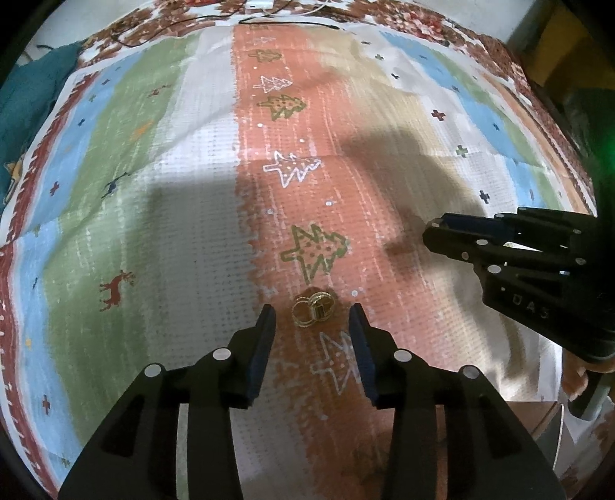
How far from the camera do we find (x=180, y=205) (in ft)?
0.472

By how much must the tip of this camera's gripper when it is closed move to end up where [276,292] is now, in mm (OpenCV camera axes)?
(-20, -12, 6)

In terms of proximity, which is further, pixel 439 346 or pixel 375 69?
pixel 375 69

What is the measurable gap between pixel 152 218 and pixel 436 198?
0.223 m

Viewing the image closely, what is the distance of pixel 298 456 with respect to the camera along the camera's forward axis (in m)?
0.100

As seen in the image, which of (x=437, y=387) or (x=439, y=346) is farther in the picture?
(x=439, y=346)

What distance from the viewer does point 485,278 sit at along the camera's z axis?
86mm

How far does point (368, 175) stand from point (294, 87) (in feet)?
0.434

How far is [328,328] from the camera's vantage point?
13.3 centimetres

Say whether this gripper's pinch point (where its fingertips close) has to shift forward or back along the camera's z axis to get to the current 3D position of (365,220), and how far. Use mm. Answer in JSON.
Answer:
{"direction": "forward", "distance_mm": 29}

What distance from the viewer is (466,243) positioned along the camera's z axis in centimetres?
11.7

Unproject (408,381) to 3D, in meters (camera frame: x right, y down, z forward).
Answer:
(0.031, 0.041, 0.063)

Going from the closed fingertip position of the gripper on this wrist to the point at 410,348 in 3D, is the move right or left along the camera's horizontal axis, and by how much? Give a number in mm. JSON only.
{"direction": "right", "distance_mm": 63}

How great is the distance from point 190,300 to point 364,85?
276 millimetres

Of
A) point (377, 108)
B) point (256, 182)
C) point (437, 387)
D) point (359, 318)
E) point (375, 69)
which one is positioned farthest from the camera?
point (375, 69)

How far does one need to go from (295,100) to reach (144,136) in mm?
146

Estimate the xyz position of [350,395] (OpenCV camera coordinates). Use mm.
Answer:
(22, 83, 119)

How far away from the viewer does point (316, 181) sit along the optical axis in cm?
16.5

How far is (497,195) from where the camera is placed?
7.69 inches

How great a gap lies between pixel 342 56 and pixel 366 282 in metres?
0.325

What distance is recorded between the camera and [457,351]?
0.449 feet

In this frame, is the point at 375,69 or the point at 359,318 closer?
the point at 359,318

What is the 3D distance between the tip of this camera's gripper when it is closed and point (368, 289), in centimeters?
4.0

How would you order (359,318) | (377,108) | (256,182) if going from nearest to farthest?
(359,318) < (256,182) < (377,108)

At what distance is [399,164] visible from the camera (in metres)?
0.184

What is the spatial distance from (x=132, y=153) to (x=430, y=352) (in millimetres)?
285

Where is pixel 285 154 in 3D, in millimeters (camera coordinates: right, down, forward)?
(-21, -77, 171)
